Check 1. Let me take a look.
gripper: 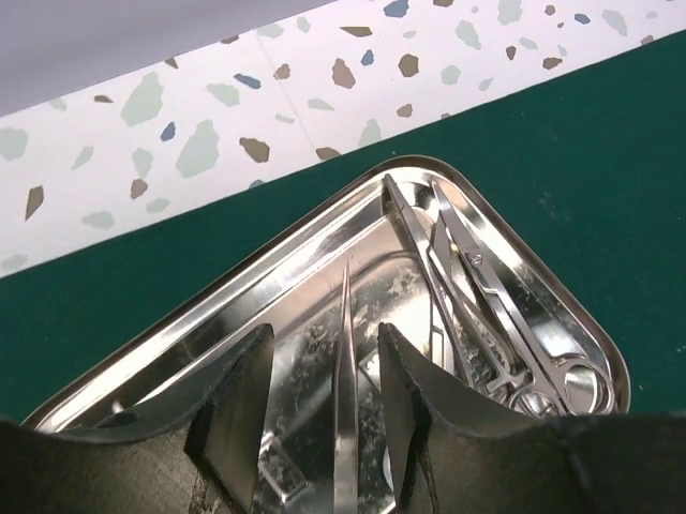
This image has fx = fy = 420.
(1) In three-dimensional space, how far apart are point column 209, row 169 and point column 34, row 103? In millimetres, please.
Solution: 104 mm
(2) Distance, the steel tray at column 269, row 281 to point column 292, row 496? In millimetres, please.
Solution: 95 mm
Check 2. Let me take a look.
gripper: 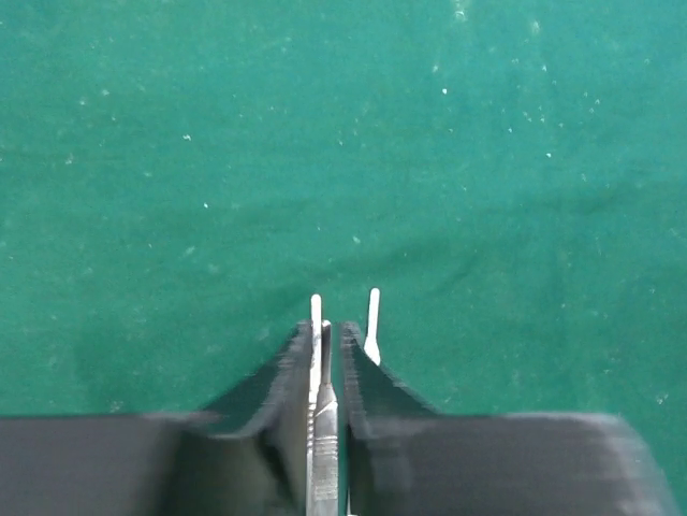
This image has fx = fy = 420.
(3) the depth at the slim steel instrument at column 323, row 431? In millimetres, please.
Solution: 169 mm
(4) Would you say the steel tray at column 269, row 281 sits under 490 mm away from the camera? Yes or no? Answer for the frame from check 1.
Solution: yes
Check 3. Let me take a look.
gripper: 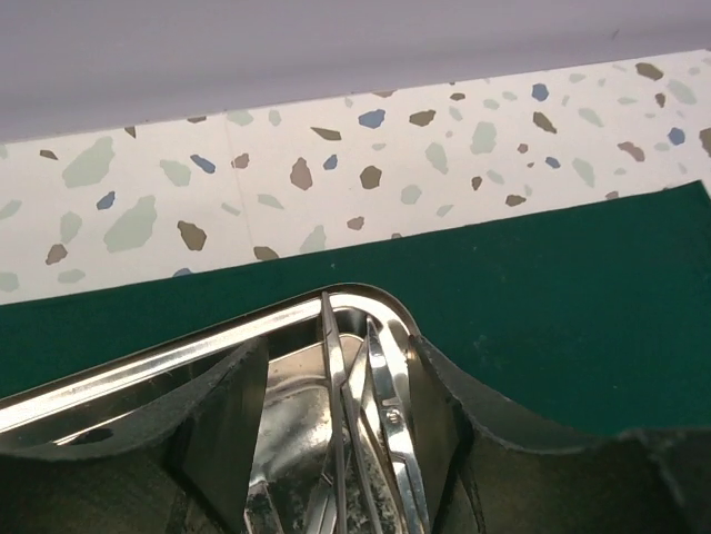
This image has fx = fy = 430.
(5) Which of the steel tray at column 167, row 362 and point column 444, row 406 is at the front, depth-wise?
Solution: point column 444, row 406
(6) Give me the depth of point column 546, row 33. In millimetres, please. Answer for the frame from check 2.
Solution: 221 mm
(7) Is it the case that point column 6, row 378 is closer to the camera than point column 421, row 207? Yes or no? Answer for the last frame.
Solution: yes
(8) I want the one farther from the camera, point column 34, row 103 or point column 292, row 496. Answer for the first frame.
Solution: point column 34, row 103
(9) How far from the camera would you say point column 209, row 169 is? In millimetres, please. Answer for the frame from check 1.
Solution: 220 mm
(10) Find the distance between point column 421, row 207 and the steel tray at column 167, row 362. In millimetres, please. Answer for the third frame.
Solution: 154 mm
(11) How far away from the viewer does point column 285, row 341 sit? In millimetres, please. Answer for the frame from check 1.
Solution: 195 mm
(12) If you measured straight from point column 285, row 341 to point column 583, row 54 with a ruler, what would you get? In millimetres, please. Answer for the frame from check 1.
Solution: 246 mm
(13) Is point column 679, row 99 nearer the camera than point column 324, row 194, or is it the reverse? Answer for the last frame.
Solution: point column 324, row 194
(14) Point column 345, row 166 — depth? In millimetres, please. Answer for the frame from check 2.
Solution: 188 mm
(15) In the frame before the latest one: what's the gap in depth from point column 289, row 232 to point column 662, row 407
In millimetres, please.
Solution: 39 mm
